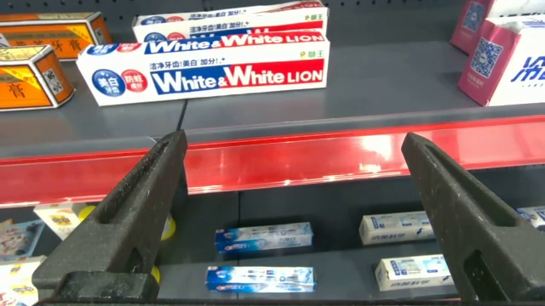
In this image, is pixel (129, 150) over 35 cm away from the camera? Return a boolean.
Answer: False
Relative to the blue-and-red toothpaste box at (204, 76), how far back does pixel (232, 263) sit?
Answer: Around 33.9 cm
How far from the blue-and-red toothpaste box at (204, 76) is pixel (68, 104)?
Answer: Around 13.3 cm
